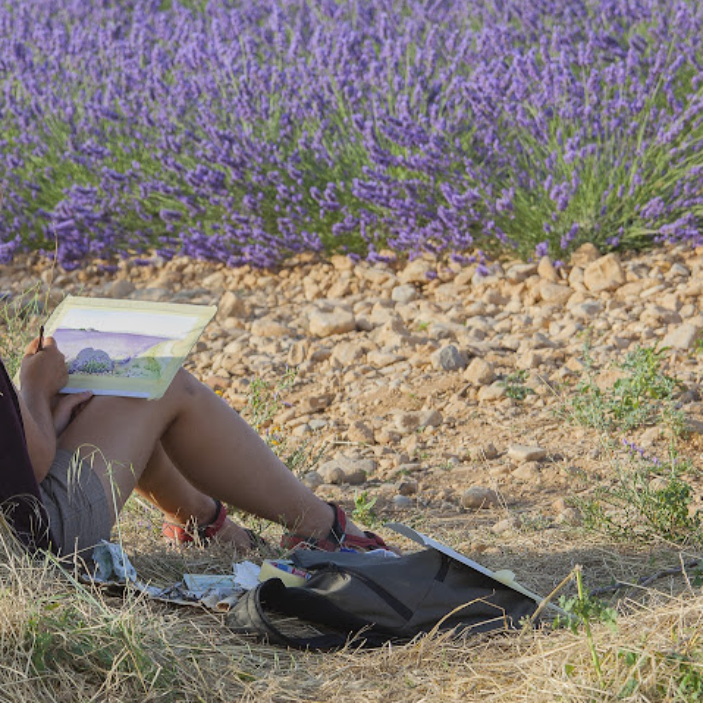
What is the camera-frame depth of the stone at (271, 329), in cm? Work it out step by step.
Edge pixels: (250, 325), (291, 330)
True size parallel to the image plane ≈ 12.6 cm
Size in pixels = √((291 − 250)² + (330 − 325)²) = 41 px
Focal length ≈ 2750 px
Distance = focal length × true size ÷ size in pixels = 2750 × 12.6 ÷ 41 = 845.1 cm
